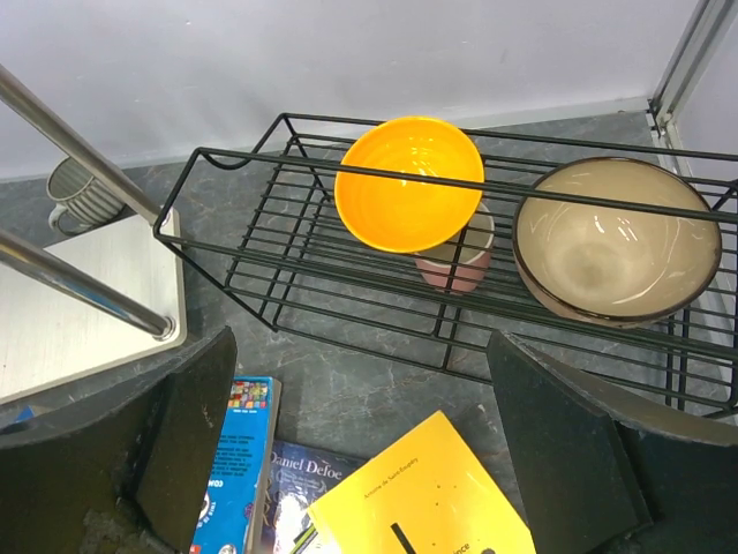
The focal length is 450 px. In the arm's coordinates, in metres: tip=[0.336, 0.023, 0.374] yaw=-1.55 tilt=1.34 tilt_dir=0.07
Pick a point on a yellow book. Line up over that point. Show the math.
Yellow book: at (423, 496)
Spot straight below the gripper: (434, 446)
Offset right in the picture ≈ -0.012 m
Offset up in the picture ≈ -0.041 m
Picture right, in the arm's axes = (cos(yaw), sin(yaw)) = (cos(-1.55), sin(-1.55)) = (0.021, -1.000)
Picture up, in the arm's axes = (-sin(yaw), cos(yaw)) = (1.000, 0.021)
Move = offset right × picture right + offset up × picture up = -0.012 × (0.021, -1.000) + (-0.041) × (1.000, 0.021) = (-0.041, 0.011) m
New position = tip + move = (0.336, 0.023) + (-0.041, 0.011) = (0.295, 0.034) m
Length of the move = √((-0.041)² + 0.011²) = 0.042 m
Lined up already (within 0.02 m)? 0.042 ≥ 0.02, so no
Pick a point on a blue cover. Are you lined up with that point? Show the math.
Blue cover: at (226, 510)
Spot straight below the gripper: (434, 446)
Offset right in the picture ≈ -0.206 m
Offset up in the picture ≈ -0.052 m
Picture right, in the arm's axes = (cos(yaw), sin(yaw)) = (cos(-1.55), sin(-1.55)) = (0.021, -1.000)
Picture up, in the arm's axes = (-sin(yaw), cos(yaw)) = (1.000, 0.021)
Move = offset right × picture right + offset up × picture up = -0.206 × (0.021, -1.000) + (-0.052) × (1.000, 0.021) = (-0.056, 0.205) m
New position = tip + move = (0.336, 0.023) + (-0.056, 0.205) = (0.280, 0.228) m
Length of the move = √((-0.056)² + 0.205²) = 0.213 m
Lined up (within 0.02 m)? 0.213 ≥ 0.02, so no
